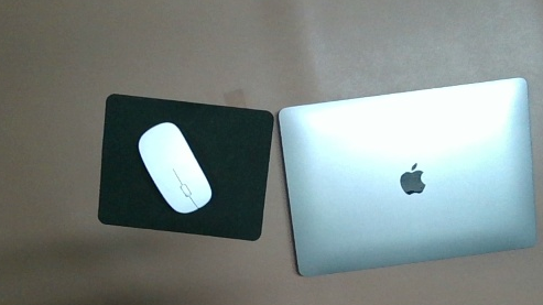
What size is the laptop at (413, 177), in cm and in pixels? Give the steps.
Actual span ≈ 30.1 cm
Endpoints: (288, 193), (531, 162)
Span in the image = √((531 - 288)² + (193 - 162)²) = 245 px
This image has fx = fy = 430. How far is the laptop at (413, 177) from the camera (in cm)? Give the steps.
Depth = focal length · actual span / span in the image = 430 · 30.1 / 245 = 52.8 cm
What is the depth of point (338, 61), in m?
0.513
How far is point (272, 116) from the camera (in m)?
0.519
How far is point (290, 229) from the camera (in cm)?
53.5
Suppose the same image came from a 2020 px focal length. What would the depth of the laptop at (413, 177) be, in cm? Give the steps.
Depth = focal length · actual span / span in the image = 2020 · 30.1 / 245 = 248.2 cm
